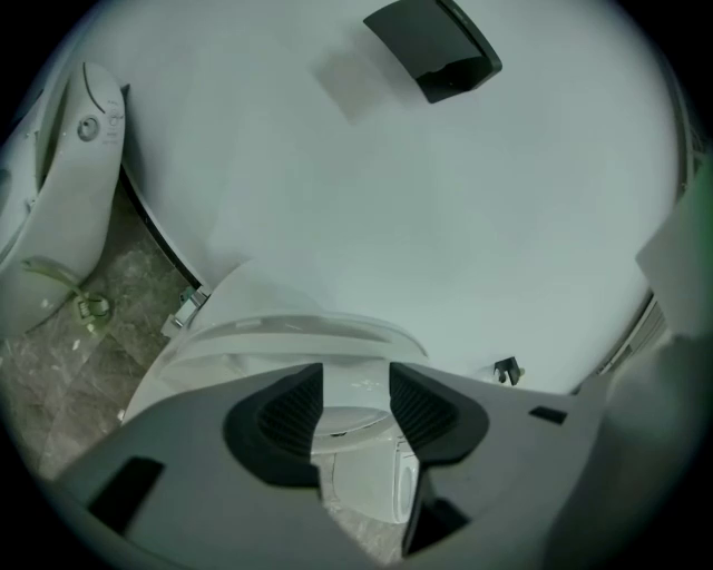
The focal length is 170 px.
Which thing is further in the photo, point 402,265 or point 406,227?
point 402,265

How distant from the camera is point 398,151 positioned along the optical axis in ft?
0.830

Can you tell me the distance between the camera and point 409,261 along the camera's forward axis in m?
0.381

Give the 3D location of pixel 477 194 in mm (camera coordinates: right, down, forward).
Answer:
(240, -178, 269)

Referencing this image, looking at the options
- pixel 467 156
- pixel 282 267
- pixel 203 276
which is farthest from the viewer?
pixel 203 276

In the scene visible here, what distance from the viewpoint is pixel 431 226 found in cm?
32.6

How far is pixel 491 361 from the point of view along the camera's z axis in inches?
23.32

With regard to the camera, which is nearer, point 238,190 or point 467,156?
point 467,156

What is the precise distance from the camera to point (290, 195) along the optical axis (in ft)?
1.063

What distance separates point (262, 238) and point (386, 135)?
0.366 meters

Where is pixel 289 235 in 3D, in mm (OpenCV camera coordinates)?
(-162, -116, 381)

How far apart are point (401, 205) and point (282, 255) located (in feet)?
1.034

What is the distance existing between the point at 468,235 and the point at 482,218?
1.88 inches

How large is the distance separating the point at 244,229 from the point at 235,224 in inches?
1.24

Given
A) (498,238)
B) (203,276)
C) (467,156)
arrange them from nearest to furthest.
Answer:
(467,156), (498,238), (203,276)

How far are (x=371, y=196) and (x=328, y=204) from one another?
9.1 centimetres

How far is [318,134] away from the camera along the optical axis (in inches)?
9.71

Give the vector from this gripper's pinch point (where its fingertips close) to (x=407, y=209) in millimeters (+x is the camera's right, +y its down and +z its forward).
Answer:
(94, -202, 205)

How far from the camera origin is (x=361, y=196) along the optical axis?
12.26 inches

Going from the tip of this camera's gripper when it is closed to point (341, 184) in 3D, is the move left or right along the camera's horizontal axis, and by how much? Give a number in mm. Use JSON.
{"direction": "left", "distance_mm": 37}

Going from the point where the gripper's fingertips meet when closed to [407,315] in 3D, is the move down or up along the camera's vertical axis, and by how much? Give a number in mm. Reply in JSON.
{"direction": "down", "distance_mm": 44}

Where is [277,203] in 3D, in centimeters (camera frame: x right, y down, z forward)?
(-17.5, -18.0, 33.6)

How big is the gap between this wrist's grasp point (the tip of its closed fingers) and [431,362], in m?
0.668

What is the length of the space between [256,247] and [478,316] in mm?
684

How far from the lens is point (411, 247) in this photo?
36.1 cm

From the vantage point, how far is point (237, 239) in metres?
0.406

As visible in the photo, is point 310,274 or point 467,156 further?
point 310,274
